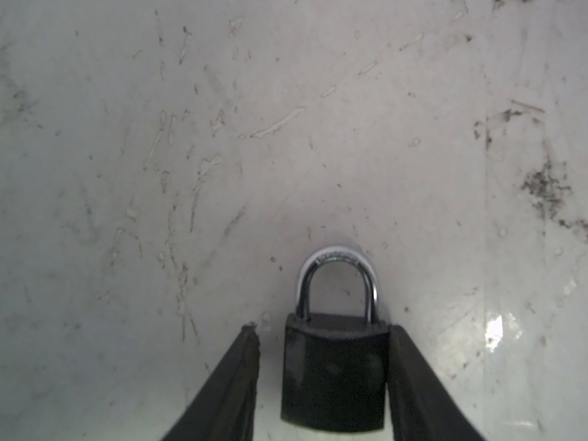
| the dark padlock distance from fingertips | 0.01 m |
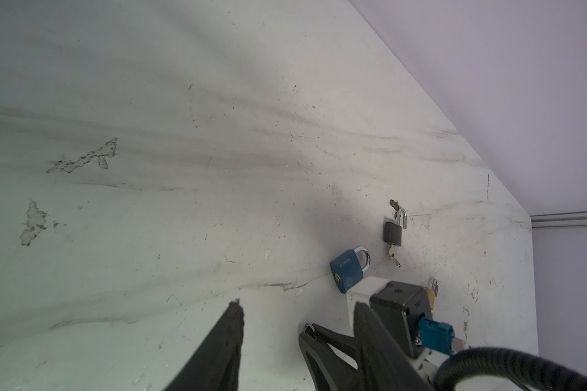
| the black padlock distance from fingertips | 0.29 m |
